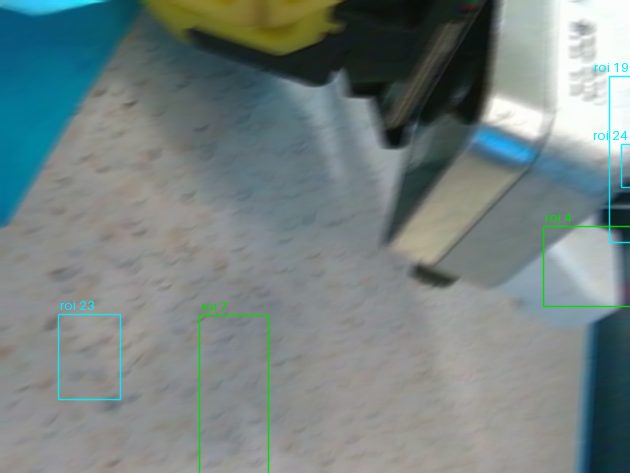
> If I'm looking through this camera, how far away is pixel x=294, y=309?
0.208 m
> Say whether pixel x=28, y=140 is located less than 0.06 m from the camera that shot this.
nope
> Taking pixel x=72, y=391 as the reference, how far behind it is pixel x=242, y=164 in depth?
0.044 m
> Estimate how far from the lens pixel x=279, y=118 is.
0.197 m
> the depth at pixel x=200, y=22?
0.137 m
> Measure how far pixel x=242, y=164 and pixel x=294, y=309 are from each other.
0.058 m
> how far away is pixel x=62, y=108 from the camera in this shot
0.130 m
